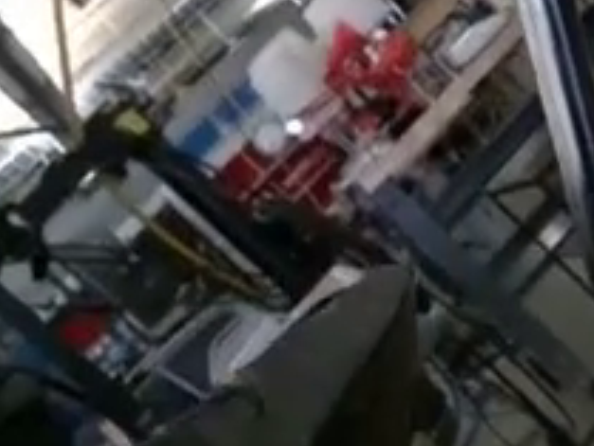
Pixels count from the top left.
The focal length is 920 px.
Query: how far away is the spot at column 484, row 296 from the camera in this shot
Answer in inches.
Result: 103.0
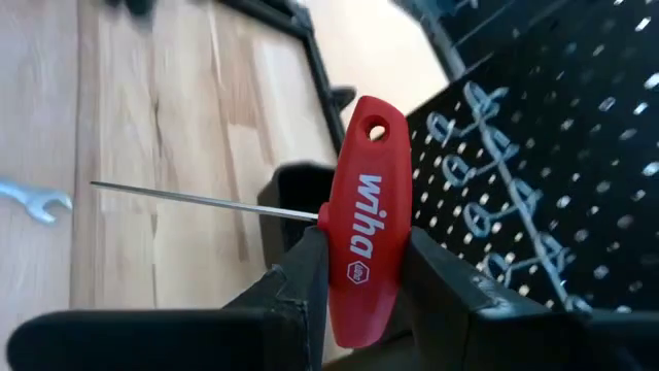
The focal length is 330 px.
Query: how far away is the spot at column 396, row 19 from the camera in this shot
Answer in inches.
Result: 45.6
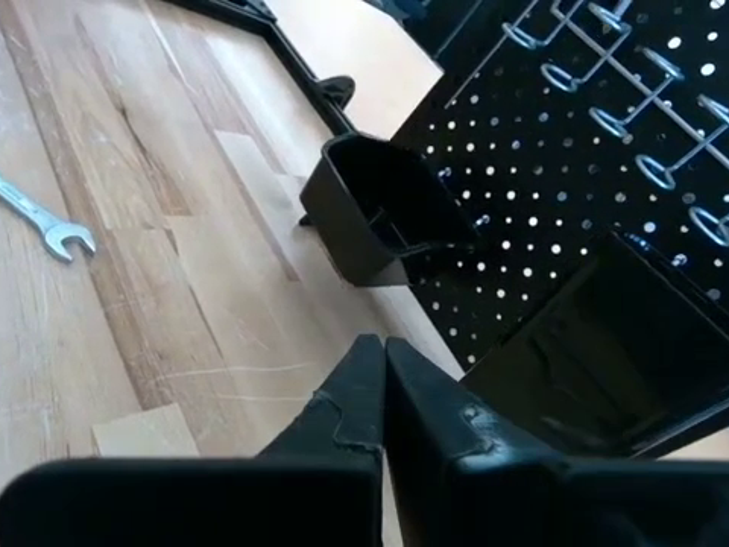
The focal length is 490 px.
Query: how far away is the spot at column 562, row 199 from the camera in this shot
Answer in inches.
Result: 13.7
